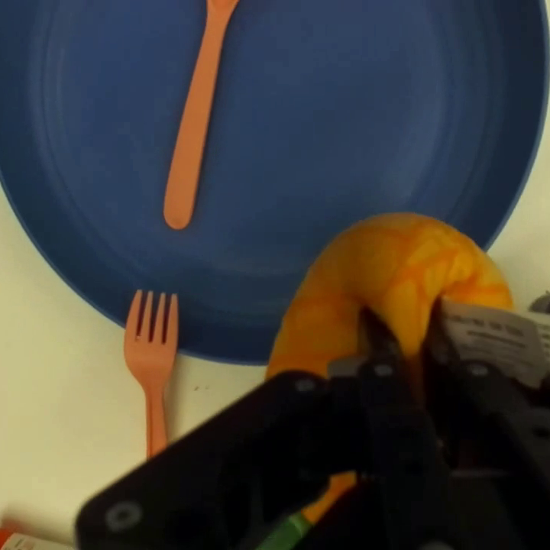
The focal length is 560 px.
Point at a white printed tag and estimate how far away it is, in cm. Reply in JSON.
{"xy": [501, 335], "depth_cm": 13.5}
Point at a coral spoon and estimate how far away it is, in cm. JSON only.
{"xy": [193, 138], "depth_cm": 26.9}
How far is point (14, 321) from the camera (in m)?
0.307
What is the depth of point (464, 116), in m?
0.265
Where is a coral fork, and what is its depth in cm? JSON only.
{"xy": [153, 350], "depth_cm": 26.0}
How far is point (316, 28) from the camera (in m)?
0.268
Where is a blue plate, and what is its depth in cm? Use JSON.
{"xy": [334, 129], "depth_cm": 27.3}
